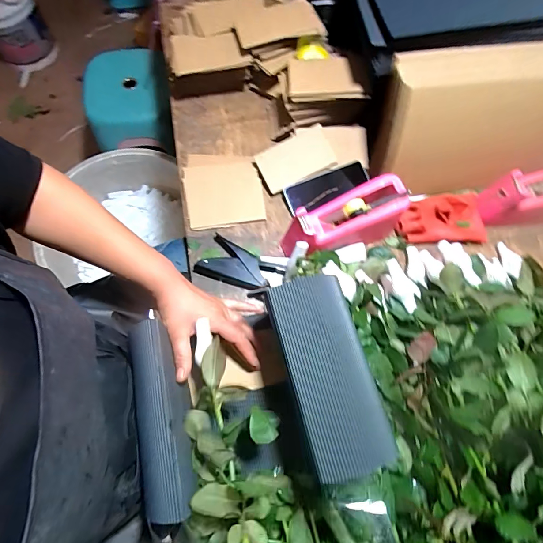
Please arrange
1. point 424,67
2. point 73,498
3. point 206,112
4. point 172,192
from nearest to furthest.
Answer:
point 73,498
point 424,67
point 206,112
point 172,192

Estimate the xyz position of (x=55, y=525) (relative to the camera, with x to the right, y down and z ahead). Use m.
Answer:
(-0.141, 0.166, 0.231)

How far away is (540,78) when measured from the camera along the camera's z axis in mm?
519

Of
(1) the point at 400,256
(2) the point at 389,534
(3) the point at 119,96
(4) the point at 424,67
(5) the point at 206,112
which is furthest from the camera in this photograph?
(3) the point at 119,96

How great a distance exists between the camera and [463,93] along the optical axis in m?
0.524

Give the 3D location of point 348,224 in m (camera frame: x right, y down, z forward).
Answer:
(0.126, -0.077, 0.573)

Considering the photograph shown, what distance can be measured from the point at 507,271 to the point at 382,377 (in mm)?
314

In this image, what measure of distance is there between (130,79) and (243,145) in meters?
0.683

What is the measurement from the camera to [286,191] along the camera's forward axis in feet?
2.136

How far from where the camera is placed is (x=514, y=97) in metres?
0.540

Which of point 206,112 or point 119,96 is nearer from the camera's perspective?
point 206,112

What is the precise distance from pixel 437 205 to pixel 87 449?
0.636 meters

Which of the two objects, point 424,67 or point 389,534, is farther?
point 424,67

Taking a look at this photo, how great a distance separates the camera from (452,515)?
424mm

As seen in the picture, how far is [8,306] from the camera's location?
250 millimetres

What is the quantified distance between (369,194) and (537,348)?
1.103 ft

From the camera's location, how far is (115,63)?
1132mm

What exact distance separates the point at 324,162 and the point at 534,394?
0.493 m

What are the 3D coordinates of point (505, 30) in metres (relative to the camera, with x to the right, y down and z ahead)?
(0.338, -0.349, 0.508)

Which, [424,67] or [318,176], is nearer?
[424,67]

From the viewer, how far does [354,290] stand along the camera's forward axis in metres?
0.584

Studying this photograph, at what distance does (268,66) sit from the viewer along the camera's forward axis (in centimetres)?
66.3

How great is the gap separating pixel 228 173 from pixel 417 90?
0.348 metres
